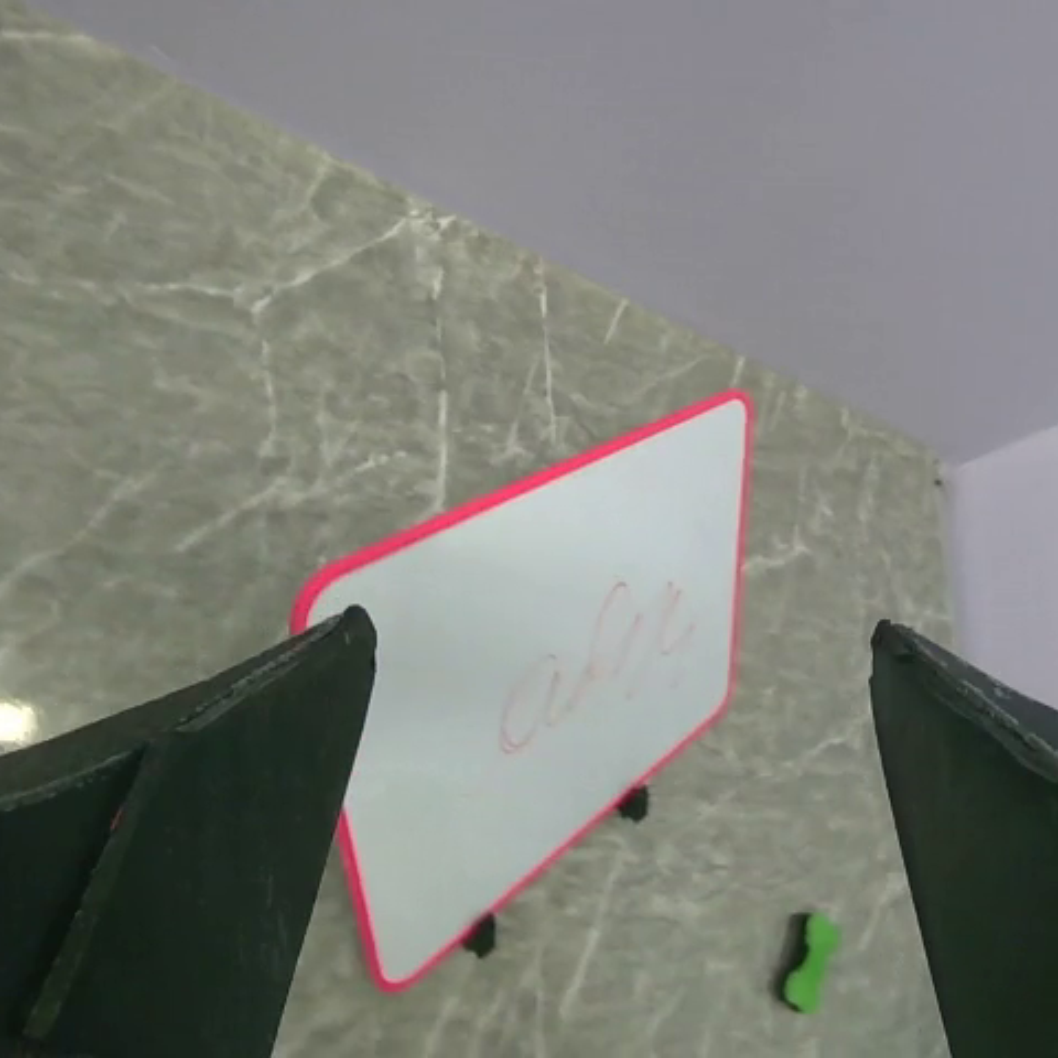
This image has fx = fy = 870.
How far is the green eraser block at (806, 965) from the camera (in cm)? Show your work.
Physical size: about 7.6 cm
Edge pixels: (796, 1010), (819, 914)
Apparent size = sqrt((819 - 796)^2 + (1010 - 914)^2) = 99 px
Distance from the camera = focal length * physical size / apparent size = 870 * 7.6 / 99 = 66.8 cm
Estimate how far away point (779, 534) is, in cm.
85.6
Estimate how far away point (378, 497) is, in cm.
60.6
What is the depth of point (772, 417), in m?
0.905
